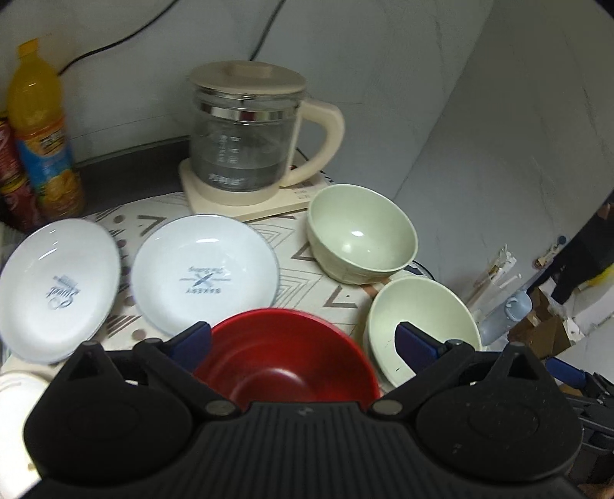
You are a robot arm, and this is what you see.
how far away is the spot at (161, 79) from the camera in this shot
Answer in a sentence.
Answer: The distance from the camera to the spot at (161, 79) is 0.327 m.
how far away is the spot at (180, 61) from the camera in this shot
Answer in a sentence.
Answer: The distance from the camera to the spot at (180, 61) is 0.320 m.
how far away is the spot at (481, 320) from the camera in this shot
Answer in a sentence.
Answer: The distance from the camera to the spot at (481, 320) is 0.674 m.
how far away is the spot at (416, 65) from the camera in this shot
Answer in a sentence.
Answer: The distance from the camera to the spot at (416, 65) is 0.552 m.
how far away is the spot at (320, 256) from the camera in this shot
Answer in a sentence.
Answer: The distance from the camera to the spot at (320, 256) is 0.338 m.
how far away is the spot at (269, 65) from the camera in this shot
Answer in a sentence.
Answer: The distance from the camera to the spot at (269, 65) is 0.293 m.
